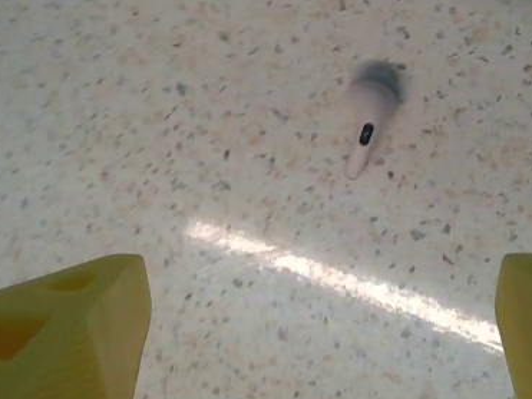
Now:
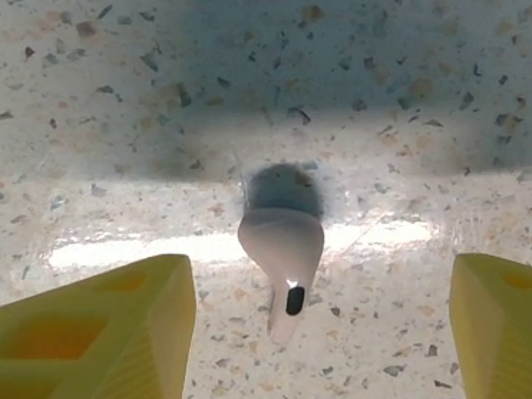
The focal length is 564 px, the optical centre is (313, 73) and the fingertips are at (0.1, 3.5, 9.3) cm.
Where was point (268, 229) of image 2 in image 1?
[364, 87]
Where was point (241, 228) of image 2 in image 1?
[347, 92]
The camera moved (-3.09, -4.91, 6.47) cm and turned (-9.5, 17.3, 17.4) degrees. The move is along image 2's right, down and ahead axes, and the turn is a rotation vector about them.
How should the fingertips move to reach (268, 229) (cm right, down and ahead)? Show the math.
Match in image 1: (364, 87)
Lens distortion: small
Corrected for the turn = (364, 87) rotated by (9.5, -17.3, -17.4) degrees = (181, 3)
Parallax in y = 3 − 229 = -226 px
Pixels from centre = 3 − 73 = -70 px
Depth = (focal length × move down − pixels from centre × move ahead) ÷ parallax = (564 × (-4.91) − (-70) × 6.47) ÷ (-226) = (-2769.24 − (-452.9)) ÷ (-226) = -2316.34 ÷ (-226) = 10.2 cm
Right of the camera = (x − centre x) × depth ÷ focal length = (268 − 313) × 10.2 ÷ 564 = -0.8 cm
Down from the camera = (y − centre y) × depth ÷ focal length = (229 − 73) × 10.2 ÷ 564 = 2.8 cm
From the fingertips = (right, down, depth) − fingertips = (-0.8, 2.8, 10.2) − (0.1, 3.5, 9.3) = (-0.9, -0.7, 0.9) cm
Is that point where the fingertips would close? maybe
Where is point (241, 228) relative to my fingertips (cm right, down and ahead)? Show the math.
Match in image 1: (347, 92)
Lens distortion: small
Corrected for the turn = (347, 92) rotated by (9.5, -17.3, -17.4) degrees = (166, 13)
Parallax in y = 13 − 228 = -215 px
Pixels from centre = 13 − 73 = -60 px
Depth = (focal length × move down − pixels from centre × move ahead) ÷ parallax = (564 × (-4.91) − (-60) × 6.47) ÷ (-215) = (-2769.24 − (-388.2)) ÷ (-215) = -2381.04 ÷ (-215) = 11.1 cm
Right of the camera = (x − centre x) × depth ÷ focal length = (241 − 313) × 11.1 ÷ 564 = -1.4 cm
Down from the camera = (y − centre y) × depth ÷ focal length = (228 − 73) × 11.1 ÷ 564 = 3.1 cm
From the fingertips = (right, down, depth) − fingertips = (-1.4, 3.1, 11.1) − (0.1, 3.5, 9.3) = (-1.5, -0.4, 1.8) cm
Is that point where the fingertips would close? no
